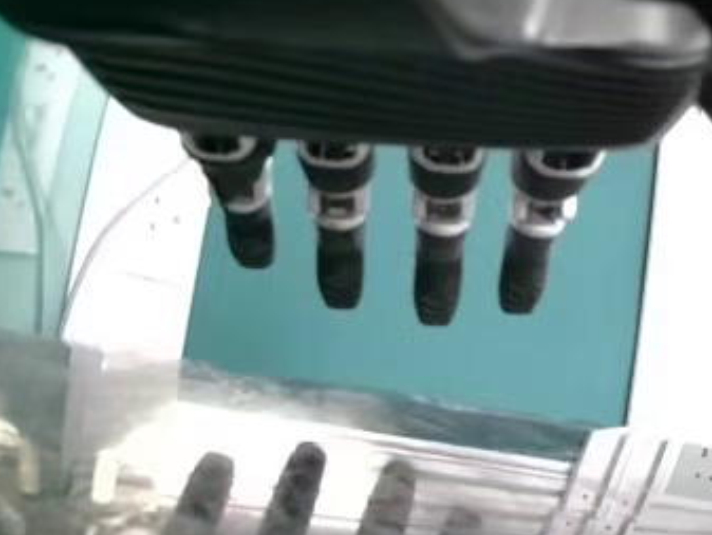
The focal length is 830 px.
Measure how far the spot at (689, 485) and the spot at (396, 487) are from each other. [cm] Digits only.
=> 6.2
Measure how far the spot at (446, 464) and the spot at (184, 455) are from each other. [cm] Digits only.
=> 4.3
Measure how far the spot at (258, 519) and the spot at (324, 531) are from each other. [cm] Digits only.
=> 0.8
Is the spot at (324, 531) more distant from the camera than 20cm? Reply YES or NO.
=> NO
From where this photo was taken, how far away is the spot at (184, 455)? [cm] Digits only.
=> 11.2
